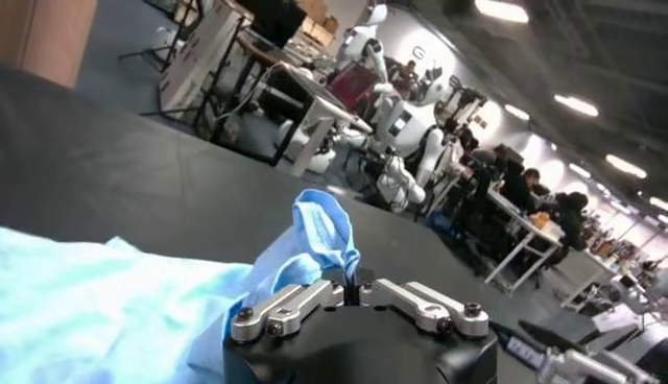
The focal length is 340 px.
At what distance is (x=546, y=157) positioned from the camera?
6394mm

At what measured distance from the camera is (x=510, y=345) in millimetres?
278

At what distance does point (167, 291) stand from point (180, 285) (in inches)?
0.50

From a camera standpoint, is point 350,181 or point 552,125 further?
point 552,125

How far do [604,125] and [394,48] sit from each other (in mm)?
3990

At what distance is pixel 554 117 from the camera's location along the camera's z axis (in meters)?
6.29

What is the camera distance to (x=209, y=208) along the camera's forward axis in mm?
431

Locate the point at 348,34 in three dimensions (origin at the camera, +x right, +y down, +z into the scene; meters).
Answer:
(0.110, -1.308, 2.823)

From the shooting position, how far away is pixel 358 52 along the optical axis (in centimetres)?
279.3

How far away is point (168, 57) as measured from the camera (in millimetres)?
2940

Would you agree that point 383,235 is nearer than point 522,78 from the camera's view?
Yes

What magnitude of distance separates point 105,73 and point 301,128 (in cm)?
152.0

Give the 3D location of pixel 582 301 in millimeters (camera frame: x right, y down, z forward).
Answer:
(2957, 1281, 4043)

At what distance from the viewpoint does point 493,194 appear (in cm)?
311.5

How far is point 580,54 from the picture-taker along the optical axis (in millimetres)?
4974

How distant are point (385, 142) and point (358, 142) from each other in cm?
22.6

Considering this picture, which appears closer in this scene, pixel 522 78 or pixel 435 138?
pixel 435 138

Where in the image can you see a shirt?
[313, 235]
